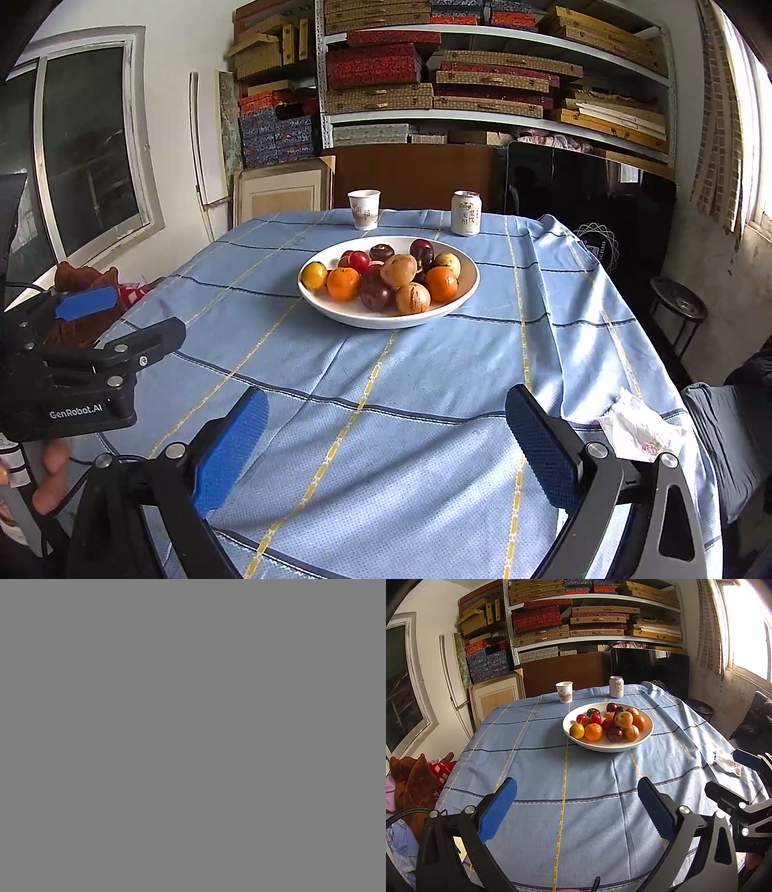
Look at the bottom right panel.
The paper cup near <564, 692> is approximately 6.3 cm in width.
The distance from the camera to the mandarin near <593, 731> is 35.7 cm.
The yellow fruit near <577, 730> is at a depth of 35.3 cm.
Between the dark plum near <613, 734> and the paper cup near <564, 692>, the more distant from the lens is the paper cup.
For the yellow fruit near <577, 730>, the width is 3.6 cm.
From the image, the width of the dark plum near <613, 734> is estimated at 4.2 cm.
